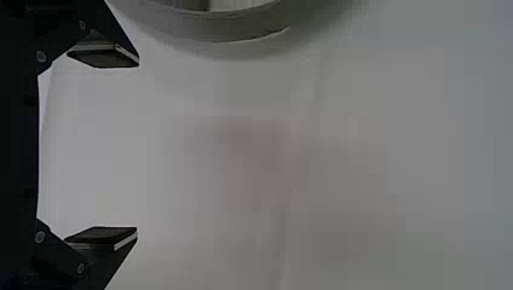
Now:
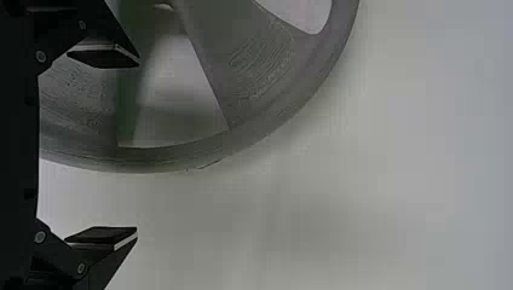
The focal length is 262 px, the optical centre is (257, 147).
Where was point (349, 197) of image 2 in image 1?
[387, 71]
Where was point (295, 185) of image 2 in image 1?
[339, 61]
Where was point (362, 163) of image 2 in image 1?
[398, 42]
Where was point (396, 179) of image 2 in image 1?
[432, 55]
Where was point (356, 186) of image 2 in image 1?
[393, 62]
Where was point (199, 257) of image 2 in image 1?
[262, 119]
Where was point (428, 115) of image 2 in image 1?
out of view
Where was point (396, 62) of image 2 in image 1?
out of view
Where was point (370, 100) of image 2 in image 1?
out of view
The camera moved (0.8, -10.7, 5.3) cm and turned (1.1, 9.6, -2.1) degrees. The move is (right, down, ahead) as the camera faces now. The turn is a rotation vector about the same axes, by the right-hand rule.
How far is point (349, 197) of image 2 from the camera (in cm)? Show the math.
Same point in image 1: (387, 71)
Lens distortion: small
With the camera's turn undone = (387, 71) rotated by (-1.1, -9.6, 2.1) degrees = (338, 85)
Shift in y = 85 − 197 = -112 px
Pixels from centre = 85 − 147 = -62 px
Depth = (focal length × move down − pixels from centre × move ahead) / shift = (262 × (-10.7) − (-62) × 5.3) / (-112) = (-2803.4 − (-328.6)) / (-112) = -2474.8 / (-112) = 22.1 cm
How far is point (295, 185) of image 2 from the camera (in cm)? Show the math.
Same point in image 1: (339, 61)
Lens distortion: small
With the camera's turn undone = (339, 61) rotated by (-1.1, -9.6, 2.1) degrees = (295, 72)
Shift in y = 72 − 185 = -113 px
Pixels from centre = 72 − 147 = -75 px
Depth = (focal length × move down − pixels from centre × move ahead) / shift = (262 × (-10.7) − (-75) × 5.3) / (-113) = (-2803.4 − (-397.5)) / (-113) = -2405.9 / (-113) = 21.3 cm
